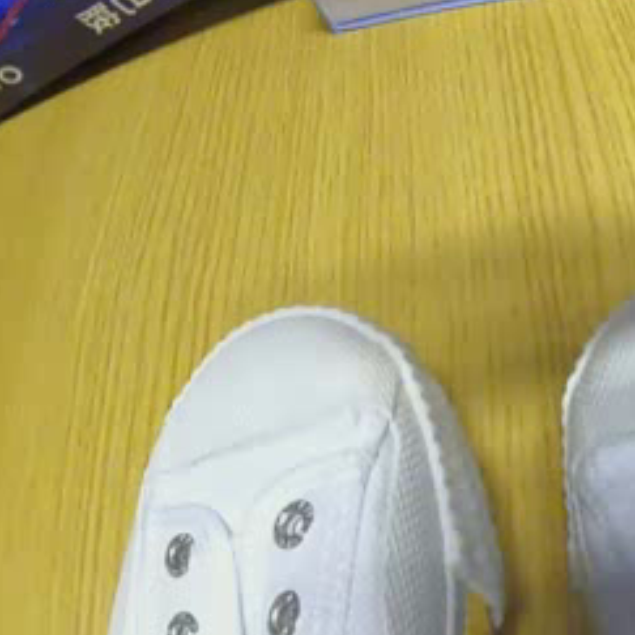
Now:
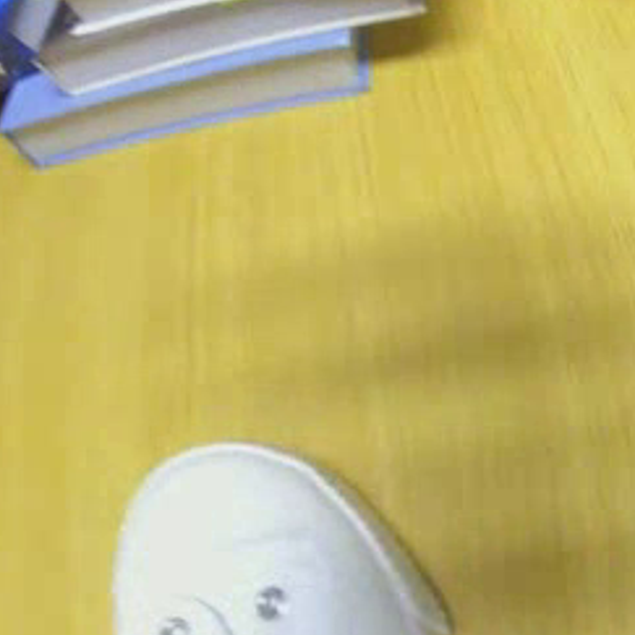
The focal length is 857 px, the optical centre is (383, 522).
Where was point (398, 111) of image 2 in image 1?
out of view
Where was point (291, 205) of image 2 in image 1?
out of view
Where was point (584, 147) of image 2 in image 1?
out of view
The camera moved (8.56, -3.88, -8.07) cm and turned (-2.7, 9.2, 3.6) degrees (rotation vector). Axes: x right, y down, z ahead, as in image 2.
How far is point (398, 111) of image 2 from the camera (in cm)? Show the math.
In image 1: out of view, so can't triangulate
Depth by eye ~ 30.7 cm
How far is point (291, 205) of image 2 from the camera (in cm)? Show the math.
In image 1: out of view, so can't triangulate
Depth by eye ~ 30.8 cm
